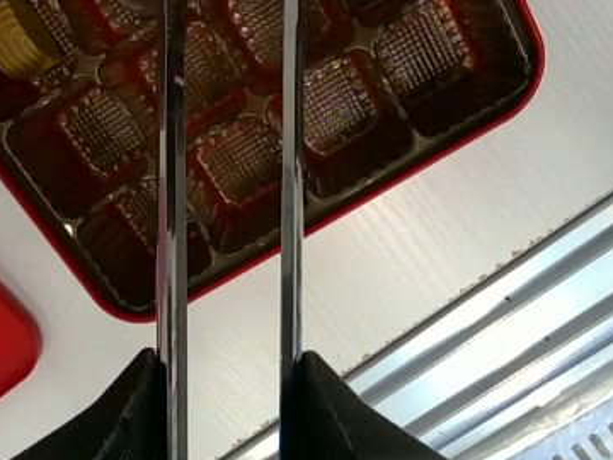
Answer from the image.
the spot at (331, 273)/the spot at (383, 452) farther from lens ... the spot at (331, 273)
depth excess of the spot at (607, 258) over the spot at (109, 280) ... 5.9 centimeters
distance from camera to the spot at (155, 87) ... 27.5 centimeters
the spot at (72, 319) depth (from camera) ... 31.3 centimeters
